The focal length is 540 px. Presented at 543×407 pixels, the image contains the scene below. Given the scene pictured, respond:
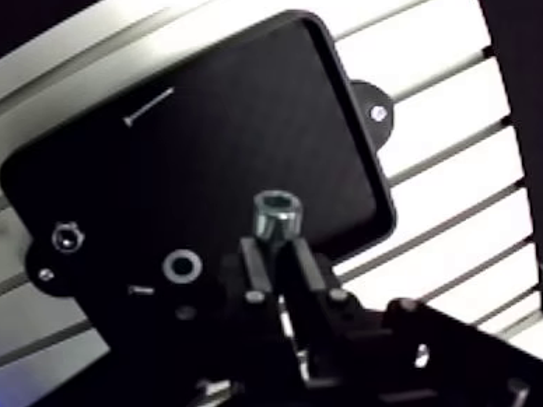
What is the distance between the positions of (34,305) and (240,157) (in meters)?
0.165

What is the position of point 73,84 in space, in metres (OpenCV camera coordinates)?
(-0.107, -0.066, 0.276)

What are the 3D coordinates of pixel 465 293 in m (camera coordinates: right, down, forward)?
(0.149, 0.066, 0.387)

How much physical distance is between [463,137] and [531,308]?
0.568 feet

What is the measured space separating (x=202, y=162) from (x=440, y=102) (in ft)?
0.505

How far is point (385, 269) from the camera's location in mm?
363

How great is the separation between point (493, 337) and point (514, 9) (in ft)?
4.761

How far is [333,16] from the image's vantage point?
11.47 inches

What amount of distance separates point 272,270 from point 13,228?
0.203m

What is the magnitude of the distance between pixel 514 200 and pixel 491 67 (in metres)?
0.100

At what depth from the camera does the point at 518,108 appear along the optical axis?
141.4cm

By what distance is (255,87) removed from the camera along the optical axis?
29.2 cm

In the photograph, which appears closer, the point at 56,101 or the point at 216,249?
the point at 56,101

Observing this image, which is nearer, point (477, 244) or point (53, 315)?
point (53, 315)

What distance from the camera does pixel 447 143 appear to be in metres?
0.335

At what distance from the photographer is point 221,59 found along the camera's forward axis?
283mm

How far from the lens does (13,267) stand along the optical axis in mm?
307

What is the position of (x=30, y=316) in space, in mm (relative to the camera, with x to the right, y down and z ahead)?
(-158, 76, 324)

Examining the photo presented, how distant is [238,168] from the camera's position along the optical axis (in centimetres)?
30.8

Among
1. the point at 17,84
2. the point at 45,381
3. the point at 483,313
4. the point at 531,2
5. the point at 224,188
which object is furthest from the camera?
the point at 531,2

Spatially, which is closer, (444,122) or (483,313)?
(444,122)

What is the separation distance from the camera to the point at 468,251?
372 millimetres

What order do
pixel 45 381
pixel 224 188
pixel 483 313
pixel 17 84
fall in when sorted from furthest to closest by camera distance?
pixel 483 313, pixel 45 381, pixel 224 188, pixel 17 84
